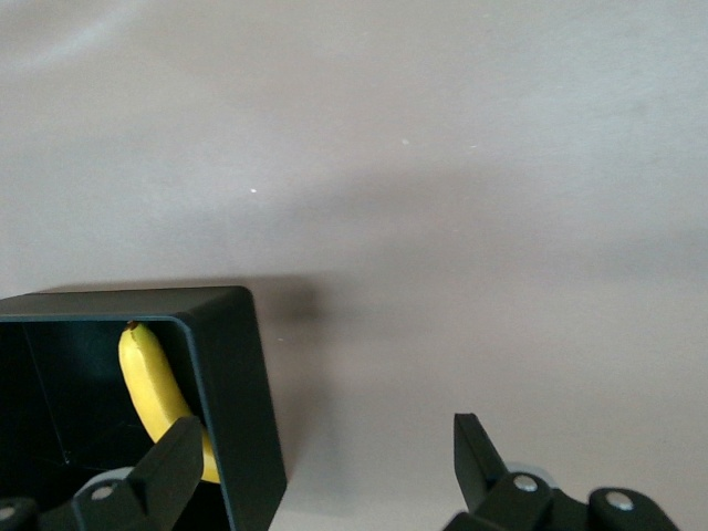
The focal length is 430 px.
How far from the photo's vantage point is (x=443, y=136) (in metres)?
0.31

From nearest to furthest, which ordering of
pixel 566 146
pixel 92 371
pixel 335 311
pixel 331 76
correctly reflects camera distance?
pixel 566 146 → pixel 331 76 → pixel 335 311 → pixel 92 371

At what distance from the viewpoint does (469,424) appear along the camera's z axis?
137 millimetres

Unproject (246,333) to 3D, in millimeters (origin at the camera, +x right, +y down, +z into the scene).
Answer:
(-96, 57, 370)

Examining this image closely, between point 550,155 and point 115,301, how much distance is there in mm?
368

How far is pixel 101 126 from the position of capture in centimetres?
38.6

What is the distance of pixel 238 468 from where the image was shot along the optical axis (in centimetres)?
34.0

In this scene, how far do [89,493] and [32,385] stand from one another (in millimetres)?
490

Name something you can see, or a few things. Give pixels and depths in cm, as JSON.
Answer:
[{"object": "tray wall", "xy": [238, 409], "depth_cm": 34.7}, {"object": "banana", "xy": [156, 387], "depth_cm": 40.5}]

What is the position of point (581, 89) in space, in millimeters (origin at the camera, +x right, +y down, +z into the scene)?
(147, -117, 277)

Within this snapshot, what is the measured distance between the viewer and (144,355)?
401 mm

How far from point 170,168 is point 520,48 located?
295 millimetres

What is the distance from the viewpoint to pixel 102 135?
38.8cm

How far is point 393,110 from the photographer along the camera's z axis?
31.3 centimetres

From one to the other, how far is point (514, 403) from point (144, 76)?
0.41 m

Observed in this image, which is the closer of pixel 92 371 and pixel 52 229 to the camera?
pixel 52 229

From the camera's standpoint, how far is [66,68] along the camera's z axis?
1.250ft

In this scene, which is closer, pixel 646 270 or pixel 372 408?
pixel 646 270
